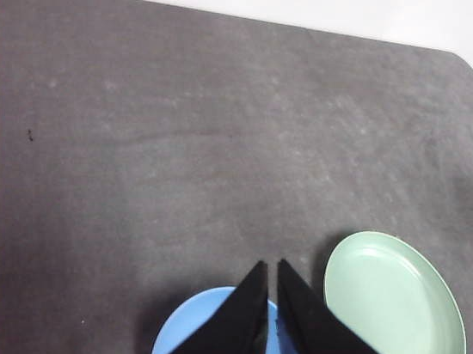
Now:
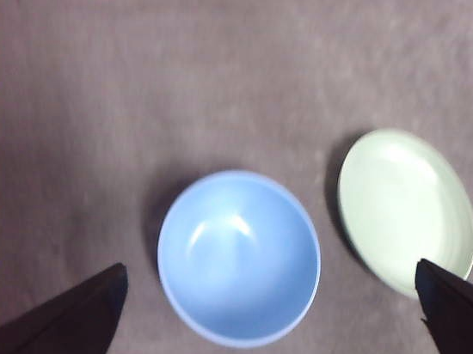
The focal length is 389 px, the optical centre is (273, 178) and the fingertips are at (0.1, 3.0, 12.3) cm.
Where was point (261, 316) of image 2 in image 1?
out of view
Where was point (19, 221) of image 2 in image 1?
[19, 350]
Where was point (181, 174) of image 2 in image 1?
[174, 290]
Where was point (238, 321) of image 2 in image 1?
out of view
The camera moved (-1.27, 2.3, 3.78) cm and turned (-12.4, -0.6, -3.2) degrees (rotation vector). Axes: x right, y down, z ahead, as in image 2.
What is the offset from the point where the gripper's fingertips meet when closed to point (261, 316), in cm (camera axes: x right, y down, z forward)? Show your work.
In image 1: out of view, so can't triangulate
Depth by eye ≈ 32.4 cm
Right of the camera = (x − centre x) × depth / focal length = (261 − 273) × 32.4 / 389 = -1.0 cm
Down from the camera = (y − centre y) × depth / focal length = (316 − 178) × 32.4 / 389 = 11.5 cm
From the fingertips = (right, down, depth) − fingertips = (-1.0, 11.5, 32.4) − (0.1, 3.0, 12.3) = (-1.1, 8.5, 20.1) cm
Between the fingers? no
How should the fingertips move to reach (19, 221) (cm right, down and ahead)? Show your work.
In image 1: (19, 350)
Lens distortion: small
With the camera's turn undone = (19, 350) rotated by (12.4, 0.6, 3.2) degrees = (34, 243)
Disparity in y = 243 − 221 = 22 px
Pixels from centre = 243 − 178 = 65 px
Depth = (focal length × move down − pixels from centre × move ahead) / disparity = (389 × 2.3 − 65 × 3.78) / 22 = (894.7 − 245.7) / 22 = 649 / 22 = 29.5 cm
Right of the camera ≈ -19.1 cm
Down from the camera ≈ 3.2 cm
From the fingertips = (right, down, depth) − fingertips = (-19.1, 3.2, 29.5) − (0.1, 3.0, 12.3) = (-19.2, 0.2, 17.2) cm
Between the fingers? no
